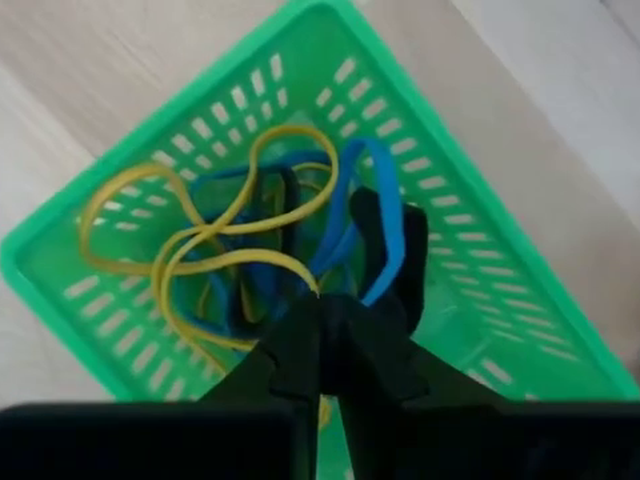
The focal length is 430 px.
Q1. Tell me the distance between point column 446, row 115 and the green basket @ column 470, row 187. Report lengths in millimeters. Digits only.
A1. 66

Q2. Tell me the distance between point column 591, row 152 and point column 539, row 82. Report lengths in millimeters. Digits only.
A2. 36

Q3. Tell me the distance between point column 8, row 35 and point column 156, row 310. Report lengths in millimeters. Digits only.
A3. 114

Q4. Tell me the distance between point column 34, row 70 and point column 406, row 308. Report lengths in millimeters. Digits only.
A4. 159

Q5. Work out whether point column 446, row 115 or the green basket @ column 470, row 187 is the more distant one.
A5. point column 446, row 115

